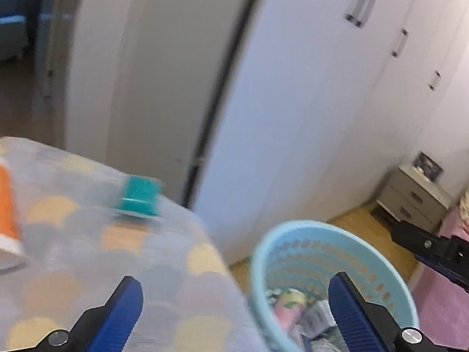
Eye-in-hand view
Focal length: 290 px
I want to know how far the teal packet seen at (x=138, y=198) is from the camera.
29.5 cm

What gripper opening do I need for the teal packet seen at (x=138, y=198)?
4.1 cm

